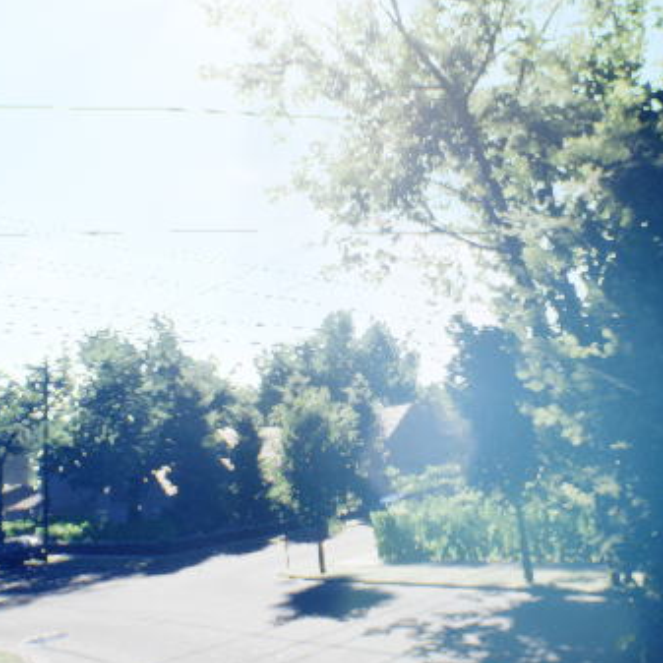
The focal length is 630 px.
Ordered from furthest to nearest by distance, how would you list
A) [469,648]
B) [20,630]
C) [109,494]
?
[109,494]
[20,630]
[469,648]

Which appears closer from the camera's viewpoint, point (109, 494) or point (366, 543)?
point (366, 543)

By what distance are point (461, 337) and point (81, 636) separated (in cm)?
1277

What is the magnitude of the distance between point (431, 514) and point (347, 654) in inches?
412

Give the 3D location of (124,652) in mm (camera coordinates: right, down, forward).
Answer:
(-4519, 7162, 14346)

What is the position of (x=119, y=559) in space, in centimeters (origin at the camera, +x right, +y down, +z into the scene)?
(-1132, 1243, 3506)

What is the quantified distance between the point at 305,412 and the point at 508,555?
845 centimetres

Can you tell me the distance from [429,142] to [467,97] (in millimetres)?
1929

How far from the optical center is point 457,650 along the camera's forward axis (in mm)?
11203

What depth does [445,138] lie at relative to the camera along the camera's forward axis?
21620 mm

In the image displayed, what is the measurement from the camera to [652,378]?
437cm

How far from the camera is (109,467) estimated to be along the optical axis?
3861 centimetres

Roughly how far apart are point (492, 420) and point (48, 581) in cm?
2397

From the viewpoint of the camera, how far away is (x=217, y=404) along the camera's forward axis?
44.7m

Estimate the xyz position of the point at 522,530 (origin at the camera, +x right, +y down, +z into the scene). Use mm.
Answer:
(5099, 5261, 16147)

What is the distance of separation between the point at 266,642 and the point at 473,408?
24.1ft

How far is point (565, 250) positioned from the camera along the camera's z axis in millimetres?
5118

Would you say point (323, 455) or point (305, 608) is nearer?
point (305, 608)

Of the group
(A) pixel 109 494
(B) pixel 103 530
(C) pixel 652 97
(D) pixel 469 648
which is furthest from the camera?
(A) pixel 109 494

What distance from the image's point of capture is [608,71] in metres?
16.5

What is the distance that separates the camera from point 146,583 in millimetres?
25038

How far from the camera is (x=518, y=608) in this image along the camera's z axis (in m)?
13.6
